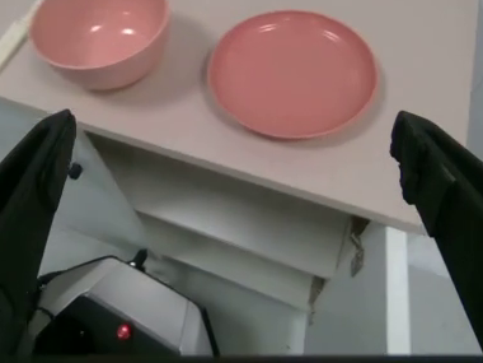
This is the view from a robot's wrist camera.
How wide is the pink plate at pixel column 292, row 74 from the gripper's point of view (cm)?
Just about 16.1 centimetres.
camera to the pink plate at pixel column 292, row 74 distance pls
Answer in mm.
Looks like 415 millimetres.
